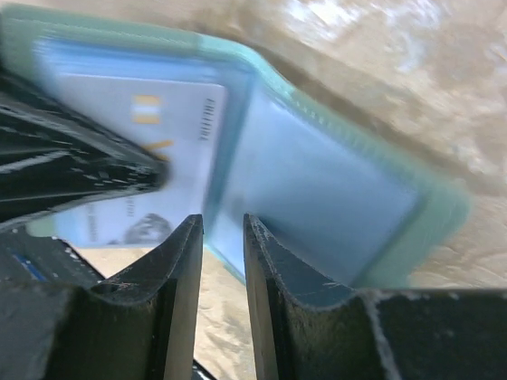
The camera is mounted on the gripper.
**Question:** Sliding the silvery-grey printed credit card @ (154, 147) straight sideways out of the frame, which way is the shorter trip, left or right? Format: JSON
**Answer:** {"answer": "left"}

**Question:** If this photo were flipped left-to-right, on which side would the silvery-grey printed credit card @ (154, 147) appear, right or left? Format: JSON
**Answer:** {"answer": "right"}

